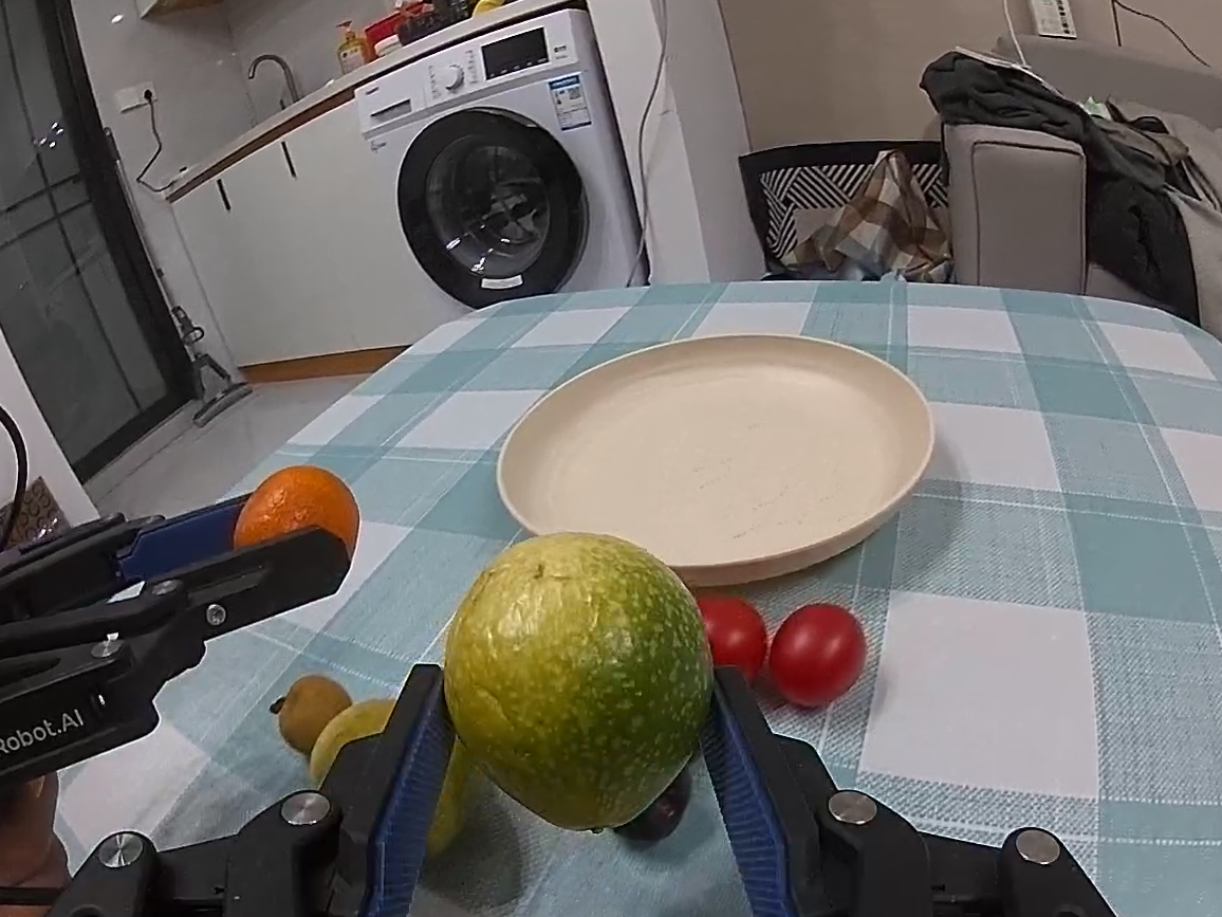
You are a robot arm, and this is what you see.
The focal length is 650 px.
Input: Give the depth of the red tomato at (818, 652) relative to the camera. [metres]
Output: 0.170 metres
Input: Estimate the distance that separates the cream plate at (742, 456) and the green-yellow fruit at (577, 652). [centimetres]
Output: 21.9 centimetres
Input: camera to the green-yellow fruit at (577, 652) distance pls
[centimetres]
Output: 9.2 centimetres
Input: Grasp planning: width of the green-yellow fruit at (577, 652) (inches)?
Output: 1.8 inches
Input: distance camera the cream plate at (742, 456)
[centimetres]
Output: 29.1 centimetres
